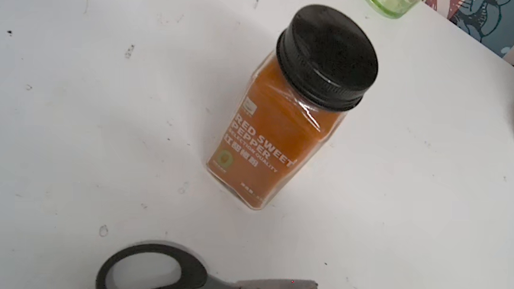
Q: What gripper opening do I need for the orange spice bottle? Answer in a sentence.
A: The orange spice bottle is approximately 4.2 centimeters in width.
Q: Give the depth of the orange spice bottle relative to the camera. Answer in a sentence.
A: Looking through the camera, the orange spice bottle is about 15.9 centimeters away.
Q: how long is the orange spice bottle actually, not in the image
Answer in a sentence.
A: The physical length of the orange spice bottle comes to roughly 10.6 centimeters.
